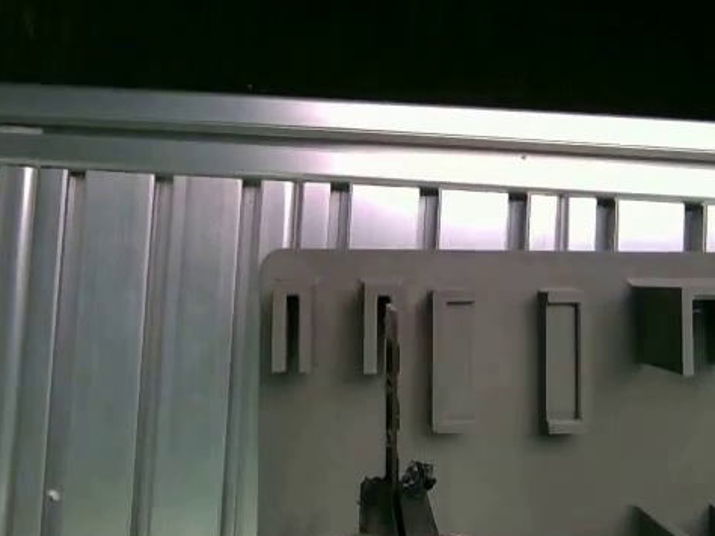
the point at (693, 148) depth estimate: 26.5 centimetres.
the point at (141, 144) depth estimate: 26.4 centimetres.
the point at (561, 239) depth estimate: 26.6 centimetres.
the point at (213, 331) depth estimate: 26.3 centimetres.
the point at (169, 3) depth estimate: 101.8 centimetres.
